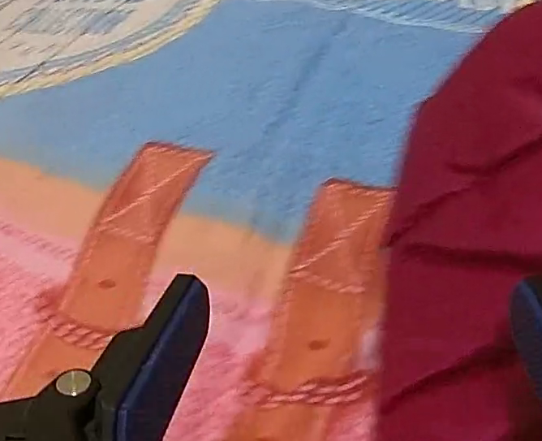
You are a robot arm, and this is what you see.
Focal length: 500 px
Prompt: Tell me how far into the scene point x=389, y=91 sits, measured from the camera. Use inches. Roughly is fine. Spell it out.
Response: thirteen inches

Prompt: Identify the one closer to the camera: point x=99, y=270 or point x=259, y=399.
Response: point x=259, y=399

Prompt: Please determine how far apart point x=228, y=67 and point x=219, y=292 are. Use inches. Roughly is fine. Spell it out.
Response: seven inches

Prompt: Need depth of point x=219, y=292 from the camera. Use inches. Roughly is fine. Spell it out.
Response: nine inches

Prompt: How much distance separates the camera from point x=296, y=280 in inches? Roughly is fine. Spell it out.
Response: nine inches

